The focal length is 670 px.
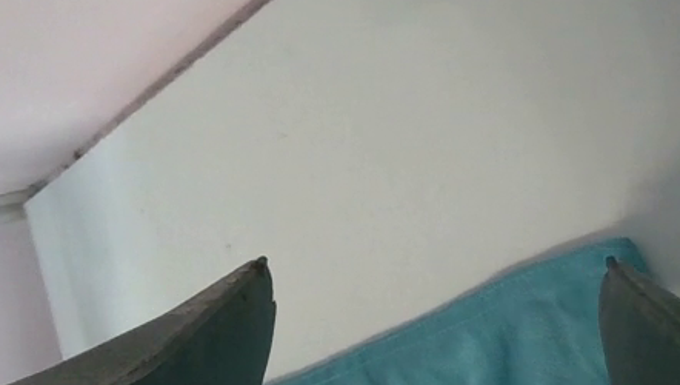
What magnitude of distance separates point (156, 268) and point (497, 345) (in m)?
0.31

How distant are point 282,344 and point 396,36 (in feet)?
0.54

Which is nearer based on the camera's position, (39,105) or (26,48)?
(26,48)

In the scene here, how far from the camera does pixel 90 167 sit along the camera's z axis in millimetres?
533

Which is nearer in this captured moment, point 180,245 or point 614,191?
point 614,191

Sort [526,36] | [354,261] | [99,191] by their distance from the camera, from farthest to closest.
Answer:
[99,191], [354,261], [526,36]

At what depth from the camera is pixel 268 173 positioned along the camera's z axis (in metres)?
0.29

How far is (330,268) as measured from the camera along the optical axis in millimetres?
263

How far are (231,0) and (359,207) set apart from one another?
10.8 centimetres

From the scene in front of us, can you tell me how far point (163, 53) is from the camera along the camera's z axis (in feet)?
1.13

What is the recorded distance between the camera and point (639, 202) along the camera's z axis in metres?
0.14

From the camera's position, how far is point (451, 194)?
19.5 centimetres

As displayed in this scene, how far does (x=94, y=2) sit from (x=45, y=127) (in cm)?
23.8

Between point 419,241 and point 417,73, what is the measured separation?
0.174 feet

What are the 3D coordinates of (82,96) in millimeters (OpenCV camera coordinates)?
(-145, -55, 408)

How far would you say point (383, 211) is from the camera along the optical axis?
225mm

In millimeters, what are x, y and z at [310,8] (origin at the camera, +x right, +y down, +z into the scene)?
(-10, -66, 242)

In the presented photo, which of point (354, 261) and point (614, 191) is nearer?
point (614, 191)

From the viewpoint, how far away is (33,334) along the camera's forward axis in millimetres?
814

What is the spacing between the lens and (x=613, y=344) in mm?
131

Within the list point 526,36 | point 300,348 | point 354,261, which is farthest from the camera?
point 300,348

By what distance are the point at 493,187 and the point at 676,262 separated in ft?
0.18

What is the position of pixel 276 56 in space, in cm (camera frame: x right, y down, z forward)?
(-2.4, -5.3, 26.8)
